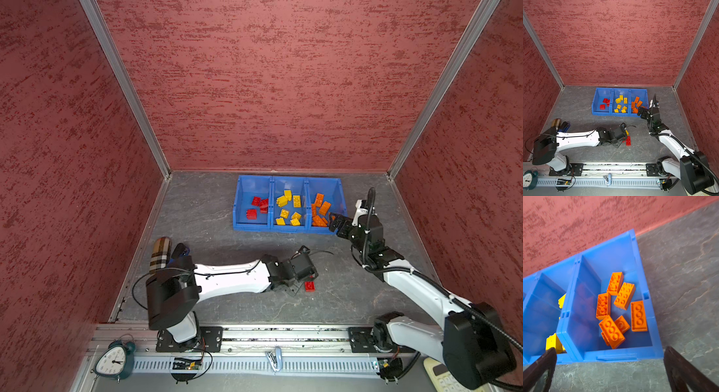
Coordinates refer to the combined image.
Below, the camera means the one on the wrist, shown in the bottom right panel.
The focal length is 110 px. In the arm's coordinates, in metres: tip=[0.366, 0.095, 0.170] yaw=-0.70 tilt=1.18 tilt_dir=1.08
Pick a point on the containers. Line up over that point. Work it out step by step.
Containers: at (615, 356)
Where the gripper would land: (645, 369)
Gap right in the picture ≈ -0.036 m
Gap up in the picture ≈ 0.014 m
Picture right, in the arm's axes = (cos(yaw), sin(yaw)) = (cos(-0.70), sin(-0.70)) = (0.765, -0.644)
Picture up, in the arm's axes = (-sin(yaw), cos(yaw)) = (0.644, 0.765)
Move = gap right × picture right + gap up × picture up = -0.036 × (0.765, -0.644) + 0.014 × (0.644, 0.765) = (-0.019, 0.034) m
Target = tip + move = (0.366, 0.095) + (-0.019, 0.034) = (0.347, 0.129) m
Length of the move = √((-0.019)² + 0.034²) = 0.039 m
Lined up before the move (within 0.02 m)? 0.039 ≥ 0.02, so no
